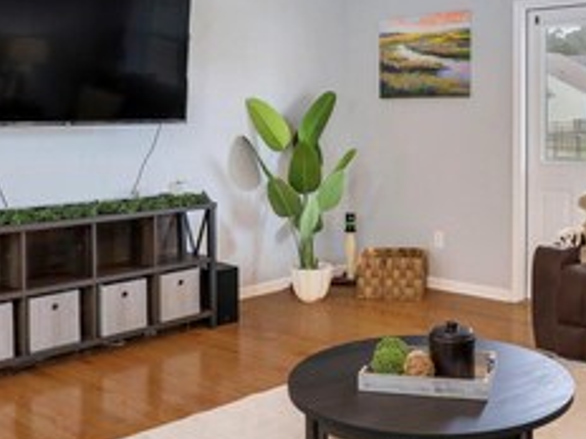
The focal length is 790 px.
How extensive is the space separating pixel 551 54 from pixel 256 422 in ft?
10.1

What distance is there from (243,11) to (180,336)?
7.20ft

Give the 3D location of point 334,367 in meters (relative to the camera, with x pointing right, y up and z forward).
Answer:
(0.15, -0.47, 2.68)

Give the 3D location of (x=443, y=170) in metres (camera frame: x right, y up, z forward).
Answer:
(1.08, 0.36, 5.59)

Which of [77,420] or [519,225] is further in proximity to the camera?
[519,225]

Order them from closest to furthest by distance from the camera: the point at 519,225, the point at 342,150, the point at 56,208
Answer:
the point at 56,208 < the point at 519,225 < the point at 342,150

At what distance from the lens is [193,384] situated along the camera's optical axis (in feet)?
13.0

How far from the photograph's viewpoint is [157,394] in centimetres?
384

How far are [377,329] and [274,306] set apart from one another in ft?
2.87

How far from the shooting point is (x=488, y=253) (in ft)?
17.8

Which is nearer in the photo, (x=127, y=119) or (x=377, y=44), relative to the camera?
(x=127, y=119)

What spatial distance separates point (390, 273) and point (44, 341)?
7.61 ft

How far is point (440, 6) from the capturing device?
545cm

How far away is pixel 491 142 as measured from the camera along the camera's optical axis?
209 inches

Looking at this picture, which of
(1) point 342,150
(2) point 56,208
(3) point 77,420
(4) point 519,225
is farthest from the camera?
(1) point 342,150

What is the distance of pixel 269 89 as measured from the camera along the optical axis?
564 cm

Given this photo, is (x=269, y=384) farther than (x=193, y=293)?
No

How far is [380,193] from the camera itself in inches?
236

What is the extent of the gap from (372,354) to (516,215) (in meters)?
2.77

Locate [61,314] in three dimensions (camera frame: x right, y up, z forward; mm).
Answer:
(-1146, -451, 4276)

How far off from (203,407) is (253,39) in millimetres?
2752

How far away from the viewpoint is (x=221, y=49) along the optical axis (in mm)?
5301

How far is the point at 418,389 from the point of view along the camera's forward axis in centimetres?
241
